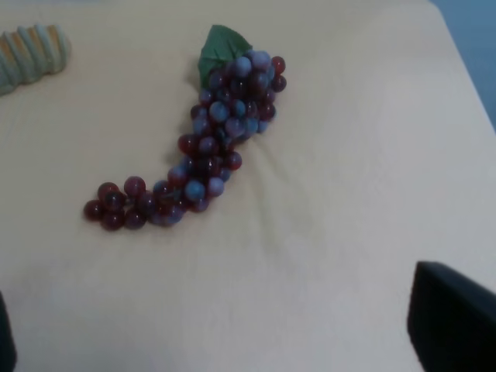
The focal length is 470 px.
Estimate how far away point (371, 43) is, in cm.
56.2
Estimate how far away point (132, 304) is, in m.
0.379
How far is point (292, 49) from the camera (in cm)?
55.5
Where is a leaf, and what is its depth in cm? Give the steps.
Pixel: (225, 46)
Opposite edges: (197, 66), (237, 32)
Apparent span = √((237 - 197)² + (66 - 32)²) = 52 px
True span ≈ 5.2 cm
Depth = focal length · true span / apparent span = 470 · 5.2 / 52 = 47.0 cm
